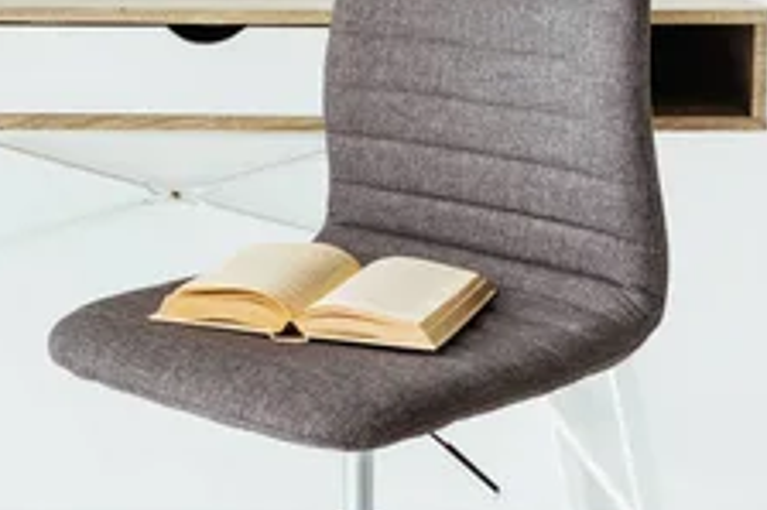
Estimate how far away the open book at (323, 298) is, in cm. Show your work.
Opposite edges: (177, 285), (476, 317)
True size ~ 28.1 cm
Apparent size = sqrt((476 - 177)**2 + (317 - 285)**2) = 301 px
Focal length ~ 2170 px
Depth = focal length * true size / apparent size = 2170 * 28.1 / 301 = 202.6 cm
